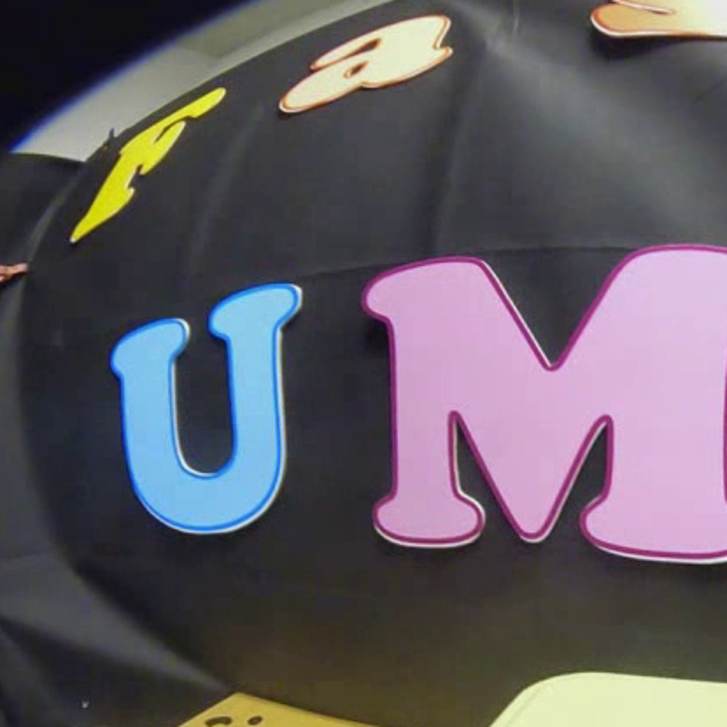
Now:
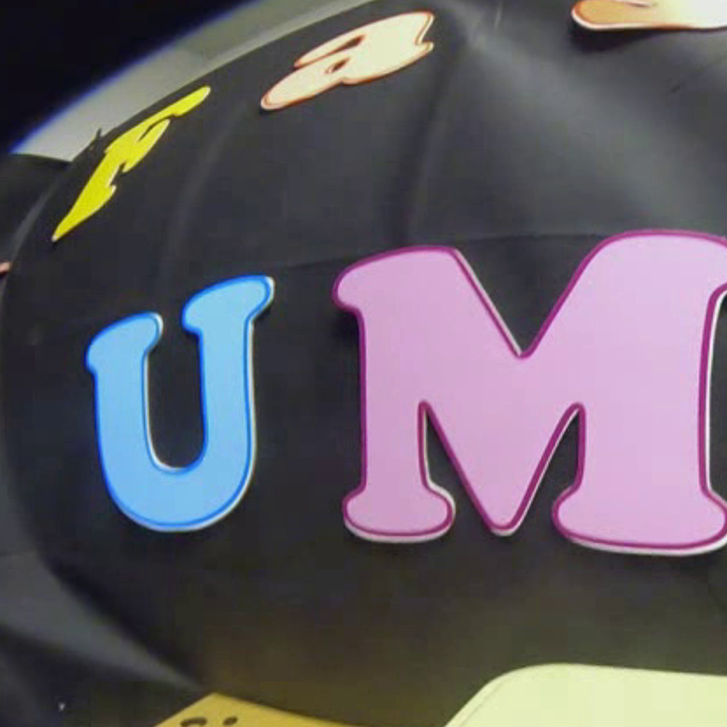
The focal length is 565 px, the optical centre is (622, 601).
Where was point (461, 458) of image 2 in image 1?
[491, 466]
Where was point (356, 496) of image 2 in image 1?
[386, 503]
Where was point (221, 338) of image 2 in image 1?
[249, 345]
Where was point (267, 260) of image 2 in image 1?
[293, 266]
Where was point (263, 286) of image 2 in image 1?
[291, 294]
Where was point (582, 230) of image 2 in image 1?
[609, 243]
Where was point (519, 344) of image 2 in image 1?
[548, 356]
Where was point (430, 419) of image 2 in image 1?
[460, 428]
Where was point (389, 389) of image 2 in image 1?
[419, 399]
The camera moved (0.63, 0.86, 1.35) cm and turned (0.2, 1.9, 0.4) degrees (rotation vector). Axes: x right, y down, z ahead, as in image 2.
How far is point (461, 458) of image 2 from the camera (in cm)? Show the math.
Same point in image 1: (491, 466)
Lens distortion: too large to triangulate
Depth by eye: about 44.3 cm
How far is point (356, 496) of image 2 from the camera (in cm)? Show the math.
Same point in image 1: (386, 503)
Lens distortion: too large to triangulate
Depth by eye: about 47.2 cm
